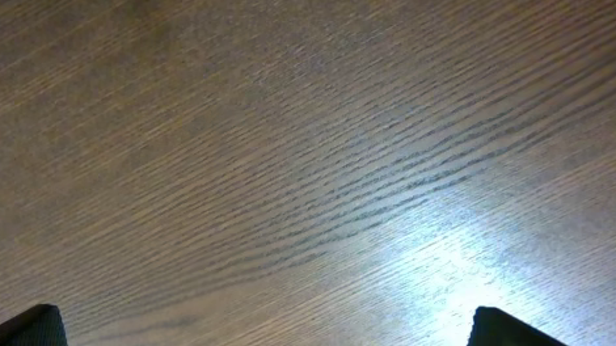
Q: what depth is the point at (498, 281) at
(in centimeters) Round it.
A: 25 cm.
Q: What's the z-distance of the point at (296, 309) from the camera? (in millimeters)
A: 229 mm.
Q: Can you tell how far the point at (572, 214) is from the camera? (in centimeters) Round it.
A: 24 cm.
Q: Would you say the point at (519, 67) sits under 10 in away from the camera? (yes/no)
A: Yes.
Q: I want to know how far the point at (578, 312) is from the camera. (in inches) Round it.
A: 10 in.
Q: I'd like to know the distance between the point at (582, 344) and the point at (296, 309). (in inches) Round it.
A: 7 in.
